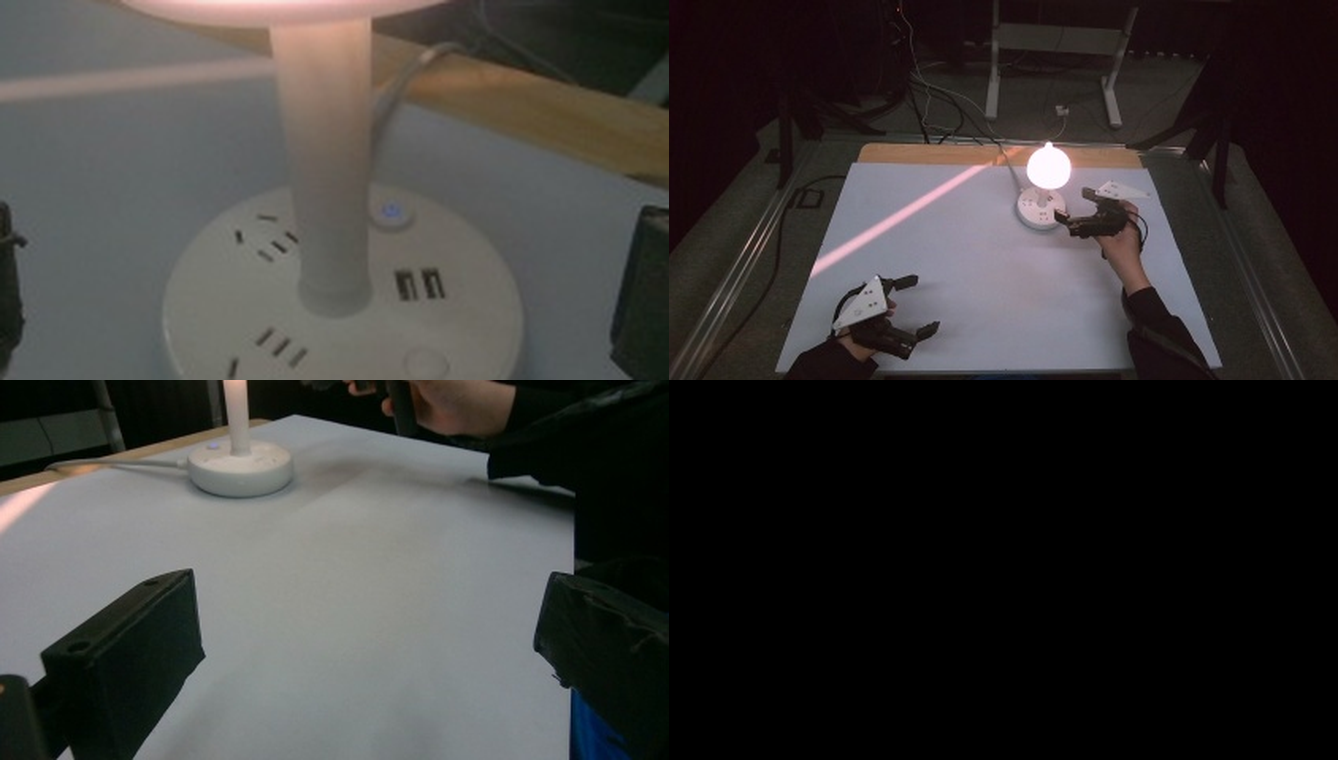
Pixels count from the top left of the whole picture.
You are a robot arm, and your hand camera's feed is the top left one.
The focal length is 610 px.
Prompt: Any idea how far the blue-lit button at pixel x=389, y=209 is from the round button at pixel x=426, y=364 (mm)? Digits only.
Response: 65

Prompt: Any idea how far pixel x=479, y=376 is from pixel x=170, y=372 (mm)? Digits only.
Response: 90

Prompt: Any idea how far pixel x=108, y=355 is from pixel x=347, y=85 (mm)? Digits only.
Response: 140

